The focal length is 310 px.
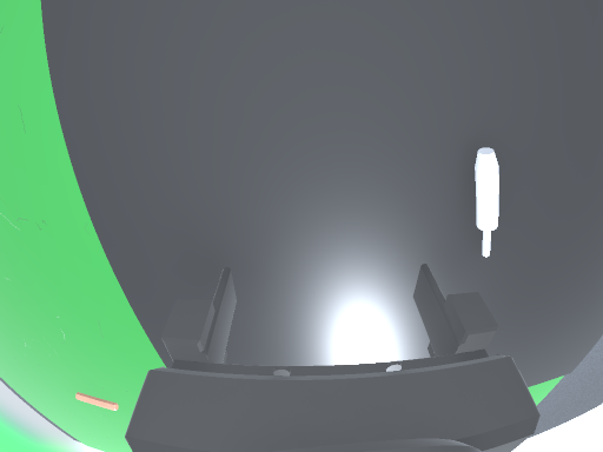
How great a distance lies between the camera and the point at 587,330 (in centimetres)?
18.3

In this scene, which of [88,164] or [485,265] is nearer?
[88,164]

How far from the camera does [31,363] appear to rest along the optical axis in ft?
0.765

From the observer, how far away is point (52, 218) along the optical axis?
0.129 meters

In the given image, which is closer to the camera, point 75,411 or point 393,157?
point 393,157

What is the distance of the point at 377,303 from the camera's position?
0.503 ft

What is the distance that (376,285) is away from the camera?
146 millimetres

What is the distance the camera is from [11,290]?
16.5cm

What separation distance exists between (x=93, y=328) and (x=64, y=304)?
2.8 centimetres

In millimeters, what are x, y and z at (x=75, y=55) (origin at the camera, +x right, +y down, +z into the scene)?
(-88, -67, 87)

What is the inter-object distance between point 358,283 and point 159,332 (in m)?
0.124

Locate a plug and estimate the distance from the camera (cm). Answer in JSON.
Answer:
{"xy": [486, 194], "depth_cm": 10.8}

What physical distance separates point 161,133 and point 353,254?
94 mm

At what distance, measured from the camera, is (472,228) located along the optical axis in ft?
0.420

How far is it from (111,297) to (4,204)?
89mm

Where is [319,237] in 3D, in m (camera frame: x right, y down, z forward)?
(0.008, 0.005, 0.132)

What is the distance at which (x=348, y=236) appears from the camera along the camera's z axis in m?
0.131

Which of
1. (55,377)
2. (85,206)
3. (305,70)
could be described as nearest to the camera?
(305,70)
